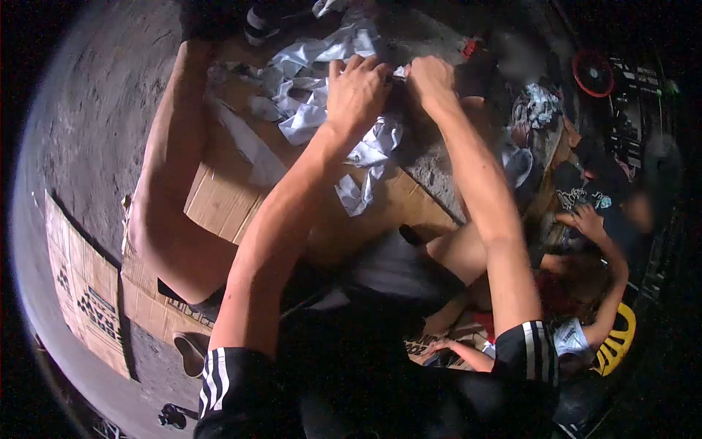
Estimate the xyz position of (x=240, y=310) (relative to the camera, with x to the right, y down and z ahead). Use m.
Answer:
(-0.123, 0.093, 0.200)

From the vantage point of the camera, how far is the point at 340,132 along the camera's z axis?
278 mm

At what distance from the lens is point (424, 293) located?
50.5 cm

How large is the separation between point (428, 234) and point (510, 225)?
0.35 metres

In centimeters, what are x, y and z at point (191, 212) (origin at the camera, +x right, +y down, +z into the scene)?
(-37.3, -2.2, 40.6)

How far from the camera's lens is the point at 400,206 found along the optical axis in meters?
0.57

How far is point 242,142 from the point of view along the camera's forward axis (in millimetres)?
399

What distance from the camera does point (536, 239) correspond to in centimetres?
78.2

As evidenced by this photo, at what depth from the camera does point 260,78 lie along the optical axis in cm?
36.2

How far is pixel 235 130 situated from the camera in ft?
1.27

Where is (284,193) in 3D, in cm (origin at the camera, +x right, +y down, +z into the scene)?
(-8.8, -3.4, 25.8)

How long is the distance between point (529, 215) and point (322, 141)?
97.6 cm

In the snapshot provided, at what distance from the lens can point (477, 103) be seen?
1.513 feet

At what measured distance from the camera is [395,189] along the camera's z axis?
0.56m

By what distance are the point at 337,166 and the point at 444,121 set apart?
0.26m
